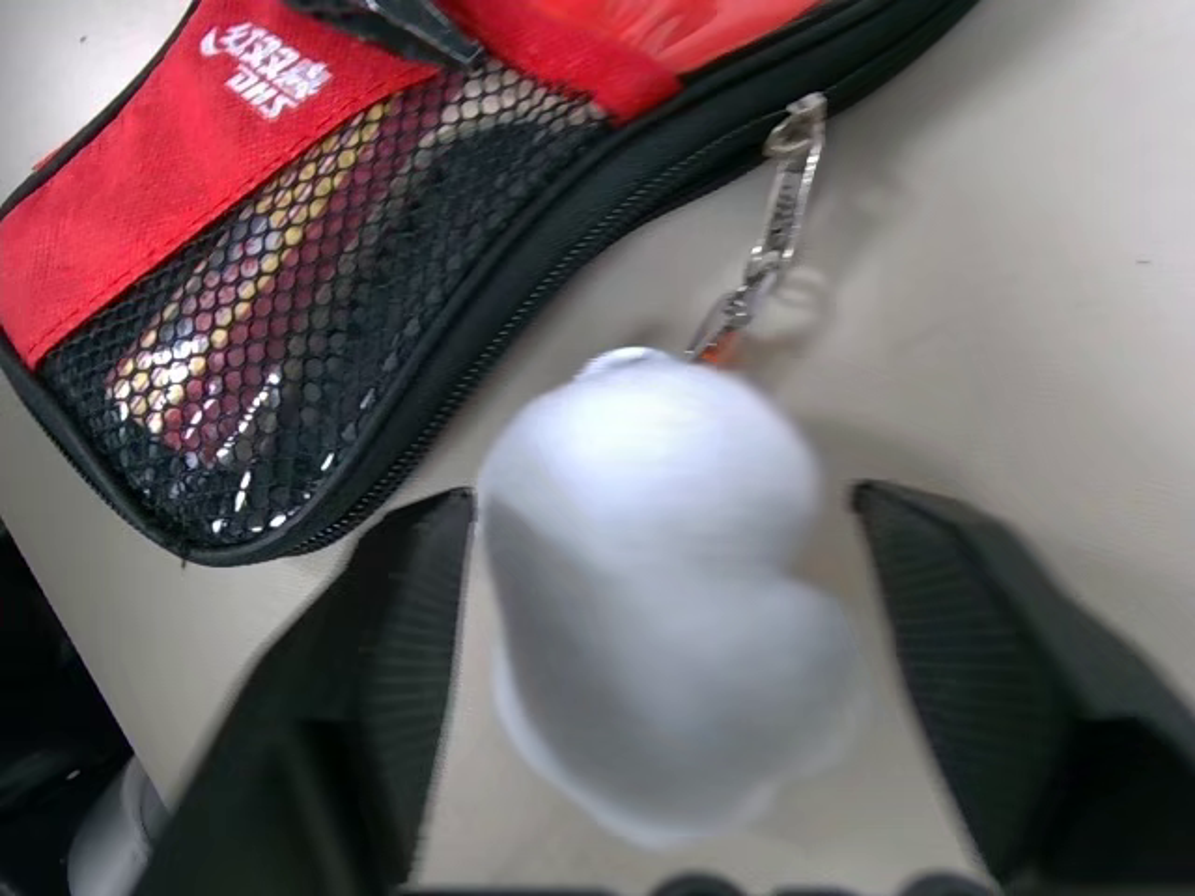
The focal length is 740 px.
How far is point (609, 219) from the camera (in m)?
0.12
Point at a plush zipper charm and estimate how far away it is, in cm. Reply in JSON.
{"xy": [678, 676], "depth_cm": 8.8}
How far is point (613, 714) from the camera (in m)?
0.09
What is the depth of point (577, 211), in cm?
12.3
